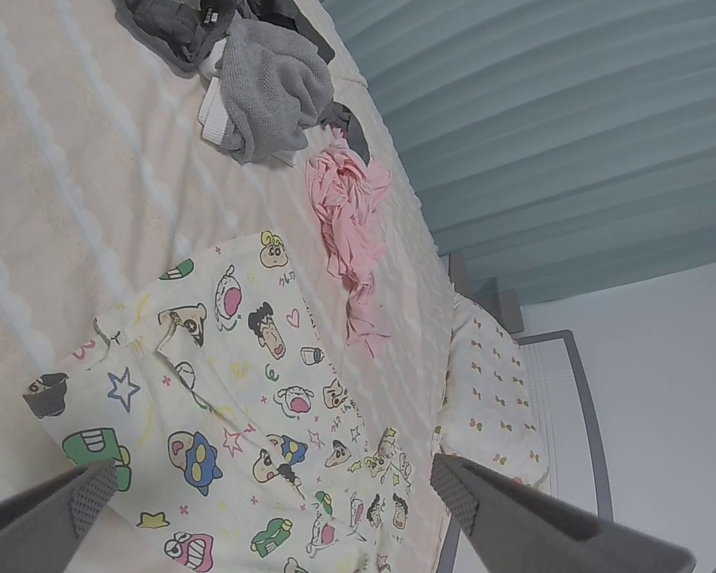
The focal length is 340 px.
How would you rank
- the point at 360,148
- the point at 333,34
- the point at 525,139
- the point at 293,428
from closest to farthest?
the point at 293,428 < the point at 360,148 < the point at 333,34 < the point at 525,139

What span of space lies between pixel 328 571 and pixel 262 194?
18.36 inches

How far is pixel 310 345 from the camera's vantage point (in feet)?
1.326

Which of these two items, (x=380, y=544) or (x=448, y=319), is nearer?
(x=380, y=544)

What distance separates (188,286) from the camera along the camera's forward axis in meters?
0.256

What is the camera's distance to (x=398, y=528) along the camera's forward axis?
476 mm

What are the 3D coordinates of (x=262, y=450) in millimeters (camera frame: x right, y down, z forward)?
(-84, 156, 287)

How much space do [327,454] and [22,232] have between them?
37.8 cm

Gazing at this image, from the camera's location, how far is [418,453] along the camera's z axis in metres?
0.680

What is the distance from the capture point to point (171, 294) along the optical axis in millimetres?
240

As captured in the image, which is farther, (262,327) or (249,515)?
(262,327)

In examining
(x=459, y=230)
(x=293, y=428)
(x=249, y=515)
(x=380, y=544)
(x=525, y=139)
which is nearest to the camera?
(x=249, y=515)

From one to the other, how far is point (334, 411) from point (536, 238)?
4.921ft

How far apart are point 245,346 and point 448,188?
142.9 cm

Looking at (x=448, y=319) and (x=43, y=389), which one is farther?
(x=448, y=319)

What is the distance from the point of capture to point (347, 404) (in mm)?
448

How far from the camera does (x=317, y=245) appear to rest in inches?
19.44

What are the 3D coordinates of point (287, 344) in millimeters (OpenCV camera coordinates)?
(-78, 65, 368)

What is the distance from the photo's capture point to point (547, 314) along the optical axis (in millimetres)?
1583

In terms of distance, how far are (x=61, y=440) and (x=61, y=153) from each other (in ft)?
0.681

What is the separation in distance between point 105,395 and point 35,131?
0.668 feet

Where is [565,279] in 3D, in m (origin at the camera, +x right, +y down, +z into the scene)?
(1.048, -0.042, 1.622)

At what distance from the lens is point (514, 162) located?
140.1 centimetres
